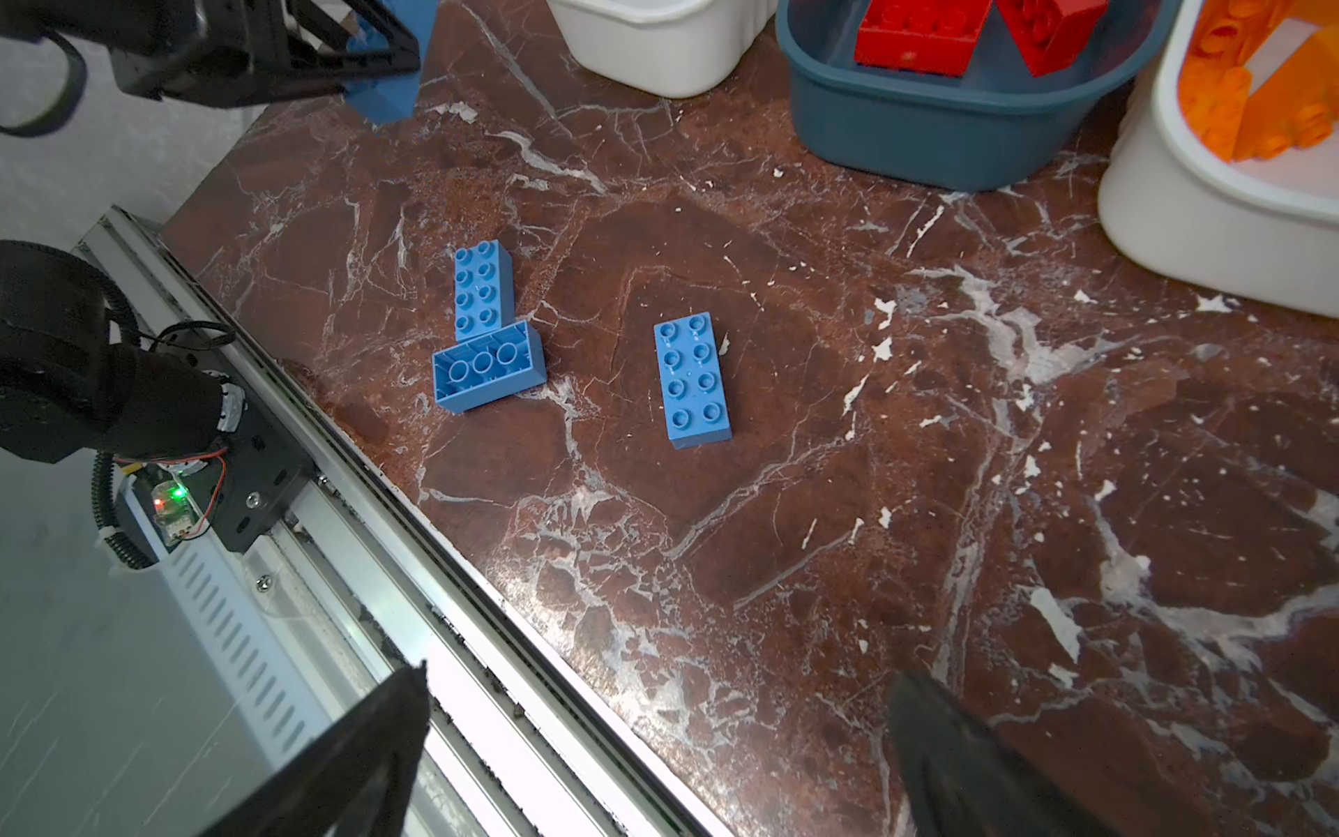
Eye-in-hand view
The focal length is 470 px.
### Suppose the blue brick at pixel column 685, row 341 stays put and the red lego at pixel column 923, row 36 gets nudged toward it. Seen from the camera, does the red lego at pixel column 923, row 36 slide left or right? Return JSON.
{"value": "left"}

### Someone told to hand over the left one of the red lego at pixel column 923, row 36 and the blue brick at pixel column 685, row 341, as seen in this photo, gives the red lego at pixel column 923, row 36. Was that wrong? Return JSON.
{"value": "yes"}

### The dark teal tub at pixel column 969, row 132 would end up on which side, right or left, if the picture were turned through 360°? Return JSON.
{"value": "right"}

